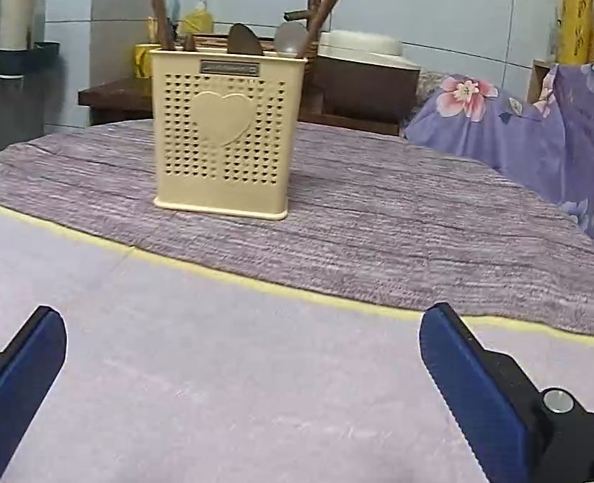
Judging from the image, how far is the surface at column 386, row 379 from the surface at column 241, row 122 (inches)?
Roughly 9.9 inches

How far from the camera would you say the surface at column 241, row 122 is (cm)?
Roughly 38.3 centimeters

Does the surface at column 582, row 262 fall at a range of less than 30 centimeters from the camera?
No

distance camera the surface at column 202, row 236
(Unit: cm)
Roughly 38.1 centimeters

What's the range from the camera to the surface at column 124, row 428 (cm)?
Roughly 19.4 centimeters

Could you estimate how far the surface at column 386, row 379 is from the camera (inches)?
Roughly 9.8 inches

